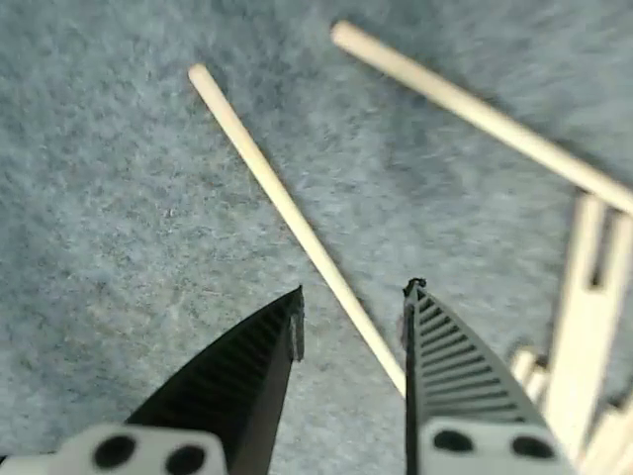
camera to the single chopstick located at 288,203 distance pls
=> About 146 millimeters
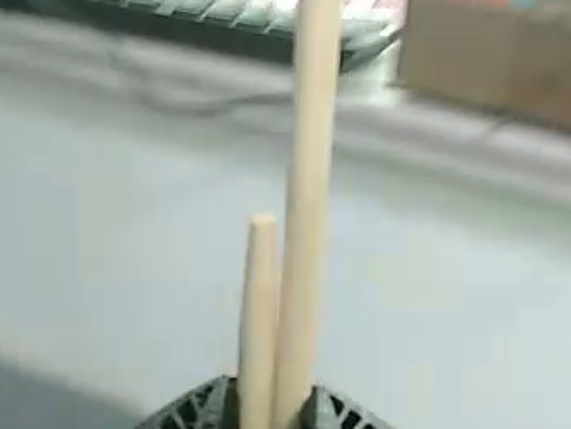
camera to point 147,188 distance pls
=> About 505 millimeters
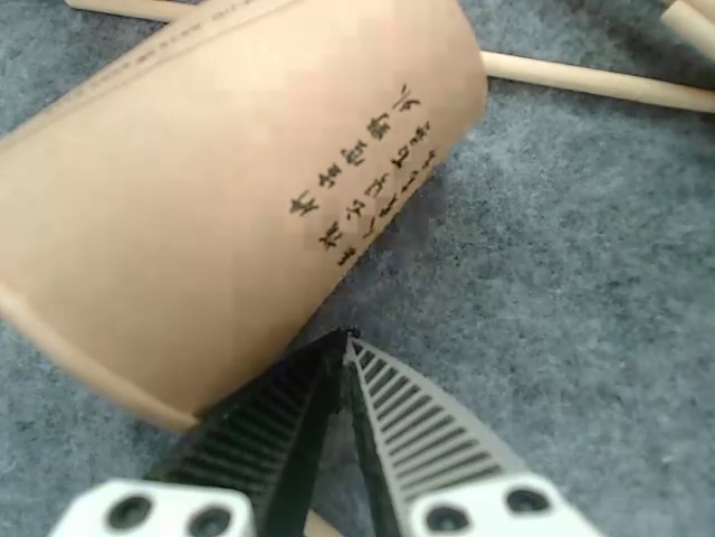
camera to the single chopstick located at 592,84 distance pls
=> About 130 millimeters
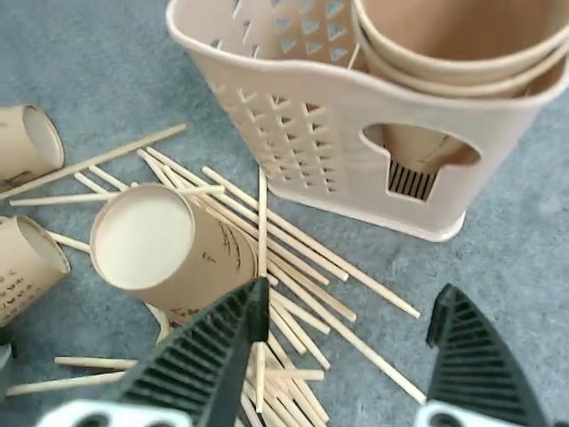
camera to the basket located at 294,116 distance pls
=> About 178 millimeters
